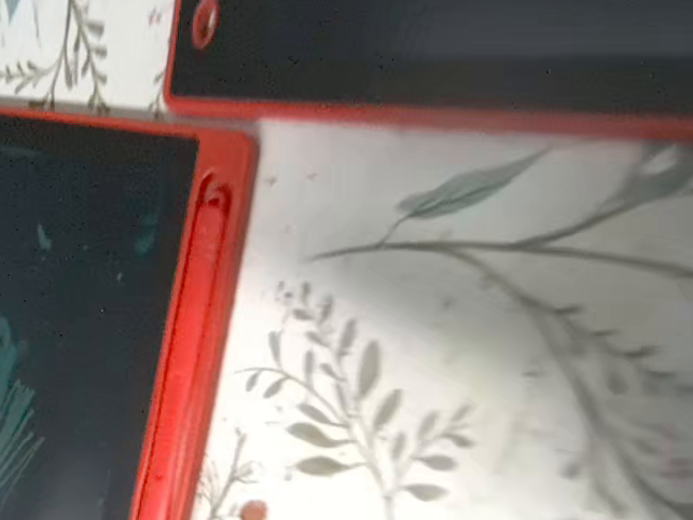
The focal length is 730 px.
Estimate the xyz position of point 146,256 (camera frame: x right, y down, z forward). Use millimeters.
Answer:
(-52, -1, 183)

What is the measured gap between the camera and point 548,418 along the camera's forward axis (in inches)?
5.66

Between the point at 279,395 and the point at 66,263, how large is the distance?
0.249ft

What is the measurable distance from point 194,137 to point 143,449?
7.4cm

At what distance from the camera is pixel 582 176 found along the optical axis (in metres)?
0.146

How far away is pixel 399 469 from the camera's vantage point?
0.154 metres

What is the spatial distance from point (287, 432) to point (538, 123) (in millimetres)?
77

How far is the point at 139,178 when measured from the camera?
0.187m

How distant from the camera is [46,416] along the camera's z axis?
0.195 metres

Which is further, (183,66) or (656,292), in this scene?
(183,66)

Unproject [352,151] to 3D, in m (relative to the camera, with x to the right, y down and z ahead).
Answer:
(-0.001, -0.021, 0.166)

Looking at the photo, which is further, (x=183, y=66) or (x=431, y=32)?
(x=183, y=66)

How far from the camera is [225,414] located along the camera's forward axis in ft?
0.567

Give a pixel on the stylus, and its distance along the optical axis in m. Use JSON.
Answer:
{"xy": [171, 432], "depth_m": 0.174}

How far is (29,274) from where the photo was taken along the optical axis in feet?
0.667

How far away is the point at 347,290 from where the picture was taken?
0.163 metres

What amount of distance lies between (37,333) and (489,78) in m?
0.135

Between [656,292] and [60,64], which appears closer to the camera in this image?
[656,292]
